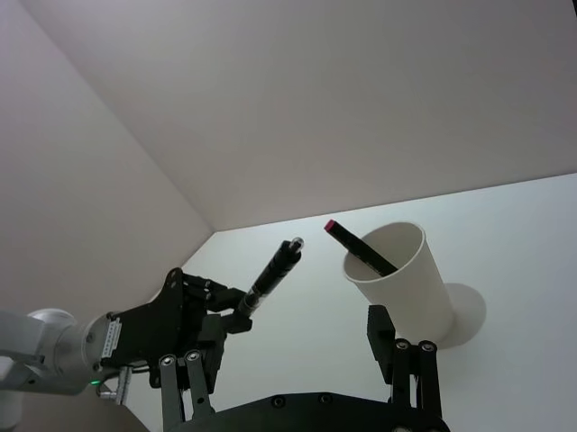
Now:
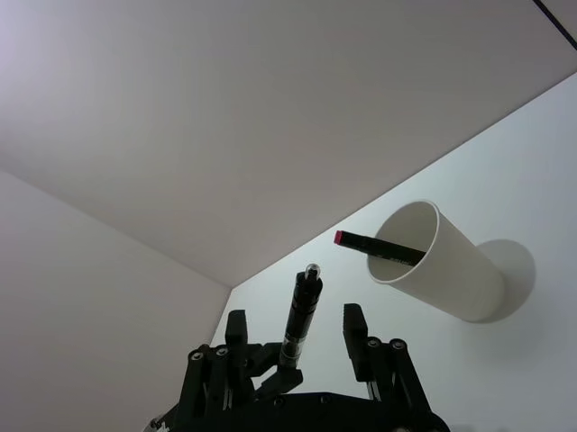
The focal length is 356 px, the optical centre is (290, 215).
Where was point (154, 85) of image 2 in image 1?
out of view
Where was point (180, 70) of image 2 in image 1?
out of view
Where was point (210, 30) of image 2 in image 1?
out of view
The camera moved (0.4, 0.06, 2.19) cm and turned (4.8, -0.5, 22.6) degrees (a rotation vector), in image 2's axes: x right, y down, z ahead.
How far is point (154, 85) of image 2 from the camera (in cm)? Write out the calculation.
Same point in image 1: out of view, so can't triangulate
Estimated depth ≈ 50.8 cm
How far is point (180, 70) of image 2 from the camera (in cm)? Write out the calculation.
Same point in image 1: out of view, so can't triangulate
Estimated depth ≈ 48.1 cm
